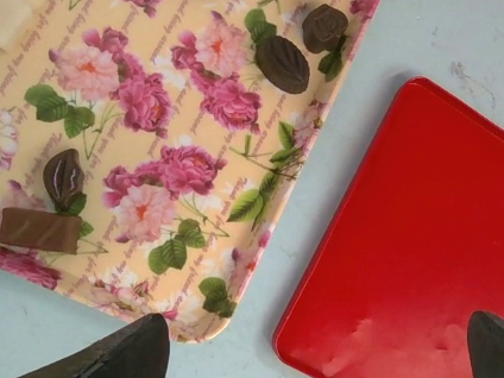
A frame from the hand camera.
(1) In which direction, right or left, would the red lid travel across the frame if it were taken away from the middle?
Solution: right
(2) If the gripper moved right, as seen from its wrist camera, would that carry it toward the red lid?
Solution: yes
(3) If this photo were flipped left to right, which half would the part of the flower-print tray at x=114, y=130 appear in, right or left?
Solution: right
